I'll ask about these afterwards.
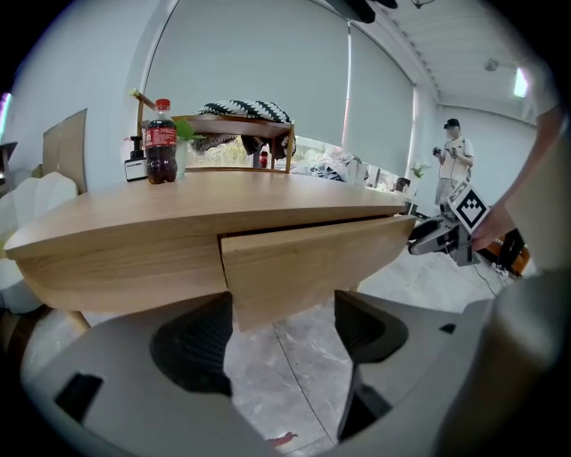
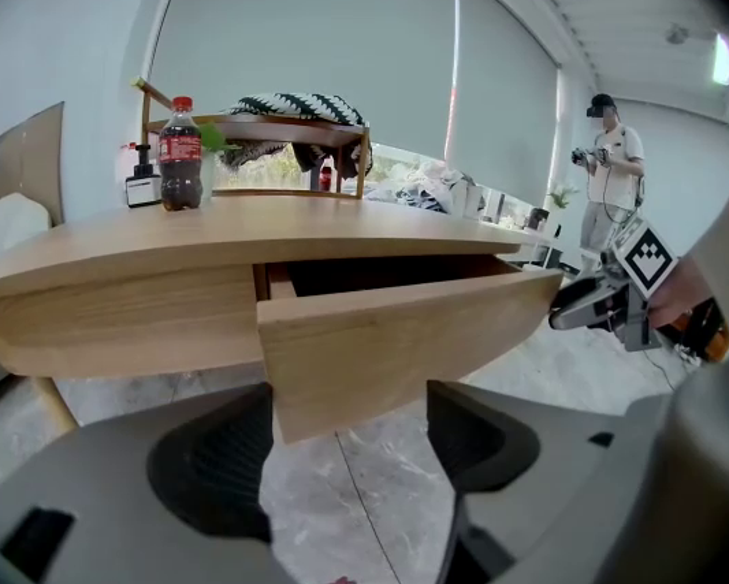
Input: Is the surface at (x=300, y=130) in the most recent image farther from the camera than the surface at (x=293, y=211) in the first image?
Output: Yes
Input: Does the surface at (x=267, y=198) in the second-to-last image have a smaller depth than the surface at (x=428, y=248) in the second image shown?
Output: Yes
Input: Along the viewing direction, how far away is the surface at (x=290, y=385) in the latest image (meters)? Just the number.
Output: 0.088
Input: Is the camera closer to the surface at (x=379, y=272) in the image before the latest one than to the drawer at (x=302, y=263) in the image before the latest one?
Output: No
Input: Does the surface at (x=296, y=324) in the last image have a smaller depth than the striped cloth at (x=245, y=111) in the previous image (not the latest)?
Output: Yes
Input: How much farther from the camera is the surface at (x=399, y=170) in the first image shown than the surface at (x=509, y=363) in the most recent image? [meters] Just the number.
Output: 1.043
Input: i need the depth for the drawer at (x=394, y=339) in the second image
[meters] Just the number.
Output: 0.102
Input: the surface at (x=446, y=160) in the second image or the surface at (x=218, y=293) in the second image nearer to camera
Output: surface at (x=218, y=293) in the second image
